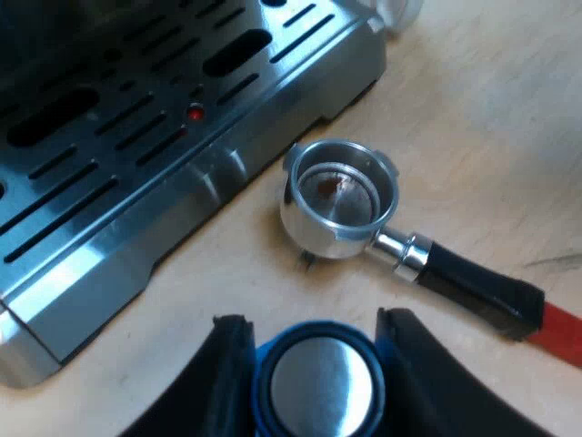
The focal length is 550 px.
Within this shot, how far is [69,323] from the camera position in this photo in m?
0.265

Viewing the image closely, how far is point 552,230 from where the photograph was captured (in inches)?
14.39

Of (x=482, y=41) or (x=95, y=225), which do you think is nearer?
(x=95, y=225)

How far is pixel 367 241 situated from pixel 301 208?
4.3 cm

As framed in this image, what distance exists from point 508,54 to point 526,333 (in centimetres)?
26.3

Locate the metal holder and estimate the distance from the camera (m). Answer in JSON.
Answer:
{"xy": [338, 202], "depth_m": 0.306}

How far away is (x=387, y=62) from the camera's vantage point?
0.443 meters

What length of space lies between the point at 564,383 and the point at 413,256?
110 millimetres

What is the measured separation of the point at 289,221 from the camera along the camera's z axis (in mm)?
291

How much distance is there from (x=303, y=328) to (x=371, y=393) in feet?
0.055

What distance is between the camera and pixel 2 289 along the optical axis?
0.246m

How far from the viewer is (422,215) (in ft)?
1.191

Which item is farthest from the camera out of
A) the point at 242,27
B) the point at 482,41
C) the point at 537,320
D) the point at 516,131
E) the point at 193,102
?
the point at 482,41

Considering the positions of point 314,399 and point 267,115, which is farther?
point 267,115

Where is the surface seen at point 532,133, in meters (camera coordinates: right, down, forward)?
(0.174, -0.074, 0.414)

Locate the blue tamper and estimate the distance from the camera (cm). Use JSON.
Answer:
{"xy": [318, 382], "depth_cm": 9.8}

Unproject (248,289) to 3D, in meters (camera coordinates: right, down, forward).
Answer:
(-0.029, 0.033, 0.321)

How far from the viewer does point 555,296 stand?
33.8 cm

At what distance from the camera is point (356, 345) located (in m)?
0.101
